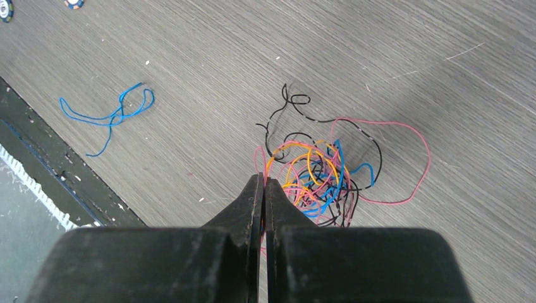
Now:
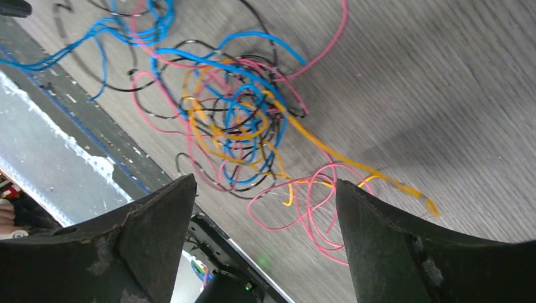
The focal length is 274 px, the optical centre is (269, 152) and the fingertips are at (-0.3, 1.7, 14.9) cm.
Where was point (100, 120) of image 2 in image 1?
[96, 189]
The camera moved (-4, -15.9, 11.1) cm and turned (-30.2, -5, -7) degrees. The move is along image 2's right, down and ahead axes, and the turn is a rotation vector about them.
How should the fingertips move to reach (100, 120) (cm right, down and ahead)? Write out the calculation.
Match in image 1: (96, 189)
Lens distortion: small
Corrected for the turn = (96, 189) rotated by (30.2, 5, 7) degrees = (120, 19)
Shift in y = 19 - 120 = -101 px
Pixels from centre = 19 - 152 = -133 px
Depth = (focal length * move down - pixels from centre * move ahead) / shift = (274 * (-15.9) - (-133) * 11.1) / (-101) = (-4356.6 - (-1476.3)) / (-101) = -2880.3 / (-101) = 28.5 cm
Right of the camera: about -17.8 cm
Down from the camera: about -3.3 cm
Offset = (right, down, depth) - fingertips = (-17.8, -3.3, 28.5) - (-0.3, 1.7, 14.9) = (-17.5, -5.0, 13.6) cm
Would closing now pinch that exact spot? no
